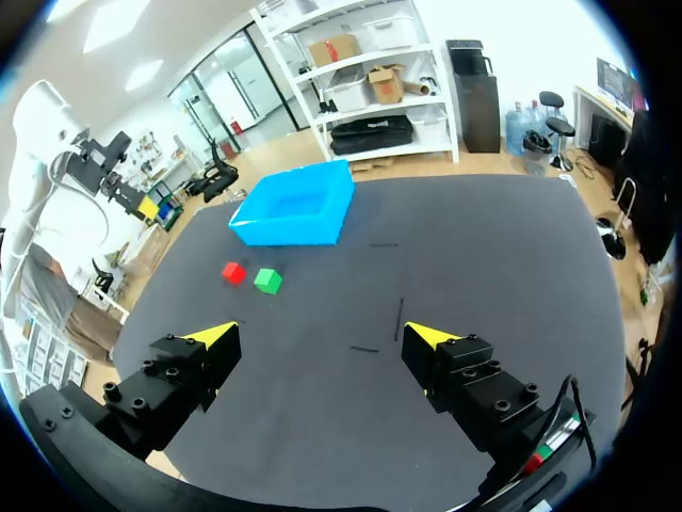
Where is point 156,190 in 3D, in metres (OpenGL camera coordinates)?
(-3.352, 1.128, -3.335)

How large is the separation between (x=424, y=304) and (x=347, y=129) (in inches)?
74.73

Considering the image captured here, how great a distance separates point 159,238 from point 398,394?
3.543 metres

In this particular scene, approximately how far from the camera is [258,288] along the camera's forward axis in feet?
1.277

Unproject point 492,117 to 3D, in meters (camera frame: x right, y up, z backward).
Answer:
(1.288, 1.026, -1.194)

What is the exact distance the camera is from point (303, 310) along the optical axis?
32.4 cm

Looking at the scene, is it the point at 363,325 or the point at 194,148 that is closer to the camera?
the point at 363,325

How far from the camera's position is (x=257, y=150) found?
3611mm

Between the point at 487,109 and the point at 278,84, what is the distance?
10.366 ft

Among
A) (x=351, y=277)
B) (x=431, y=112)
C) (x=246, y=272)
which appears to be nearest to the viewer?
(x=351, y=277)

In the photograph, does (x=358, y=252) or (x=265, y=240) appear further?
(x=265, y=240)

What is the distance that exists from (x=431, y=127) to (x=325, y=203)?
1.564 meters

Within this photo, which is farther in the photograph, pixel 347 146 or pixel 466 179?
pixel 347 146

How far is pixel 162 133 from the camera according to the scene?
333.7 centimetres

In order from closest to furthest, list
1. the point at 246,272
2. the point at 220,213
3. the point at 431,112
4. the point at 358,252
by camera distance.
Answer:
the point at 358,252 < the point at 246,272 < the point at 220,213 < the point at 431,112

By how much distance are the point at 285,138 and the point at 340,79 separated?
2.401 m

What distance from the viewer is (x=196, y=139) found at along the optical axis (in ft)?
12.284

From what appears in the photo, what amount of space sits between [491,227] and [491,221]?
1.5 cm

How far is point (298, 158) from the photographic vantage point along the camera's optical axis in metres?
2.572

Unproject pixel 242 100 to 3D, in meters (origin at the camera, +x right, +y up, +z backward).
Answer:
(-1.548, 2.650, -3.203)

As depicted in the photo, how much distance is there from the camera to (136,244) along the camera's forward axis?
8.114ft

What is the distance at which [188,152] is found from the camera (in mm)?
3720

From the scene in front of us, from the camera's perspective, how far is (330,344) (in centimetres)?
27.4
